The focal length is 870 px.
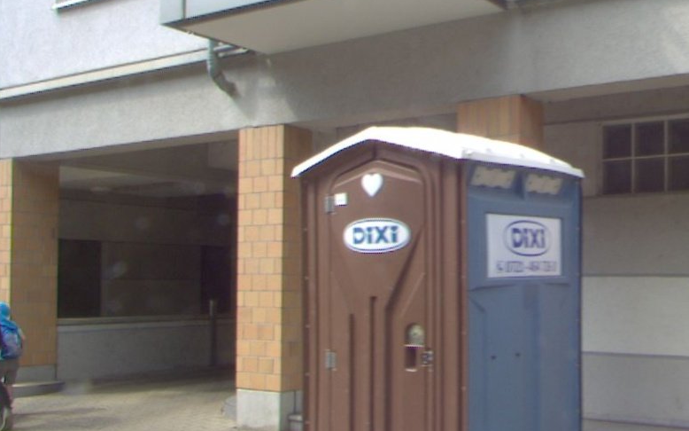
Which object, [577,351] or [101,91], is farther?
[101,91]

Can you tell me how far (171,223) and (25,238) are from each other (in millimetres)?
7259

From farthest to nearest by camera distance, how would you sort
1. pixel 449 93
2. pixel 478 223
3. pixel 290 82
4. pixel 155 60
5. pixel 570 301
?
pixel 155 60, pixel 290 82, pixel 449 93, pixel 570 301, pixel 478 223

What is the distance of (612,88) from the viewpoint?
6.37 m

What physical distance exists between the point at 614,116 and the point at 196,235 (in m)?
12.9

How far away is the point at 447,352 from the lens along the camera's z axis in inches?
162

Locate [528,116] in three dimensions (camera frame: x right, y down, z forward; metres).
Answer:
(1.46, -0.76, 6.82)

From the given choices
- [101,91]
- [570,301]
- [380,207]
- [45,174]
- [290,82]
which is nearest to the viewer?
[380,207]

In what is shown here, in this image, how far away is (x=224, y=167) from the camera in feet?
44.8

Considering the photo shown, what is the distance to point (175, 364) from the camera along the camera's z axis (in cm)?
1310

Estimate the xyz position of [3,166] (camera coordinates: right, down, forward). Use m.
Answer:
(-4.01, -0.55, 11.55)

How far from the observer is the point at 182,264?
18939mm

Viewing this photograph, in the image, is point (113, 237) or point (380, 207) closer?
point (380, 207)

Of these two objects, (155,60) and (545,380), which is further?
(155,60)

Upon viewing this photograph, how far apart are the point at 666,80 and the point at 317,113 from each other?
3.33 metres

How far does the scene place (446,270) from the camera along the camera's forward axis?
163 inches

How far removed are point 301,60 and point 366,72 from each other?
82cm

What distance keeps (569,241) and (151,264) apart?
47.6ft

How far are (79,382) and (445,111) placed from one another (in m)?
6.62

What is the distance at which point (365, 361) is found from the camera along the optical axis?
445cm

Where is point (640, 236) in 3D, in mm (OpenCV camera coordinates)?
(2603, 168, 7365)

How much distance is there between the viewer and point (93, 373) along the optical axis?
39.8 ft

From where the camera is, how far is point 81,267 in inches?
688
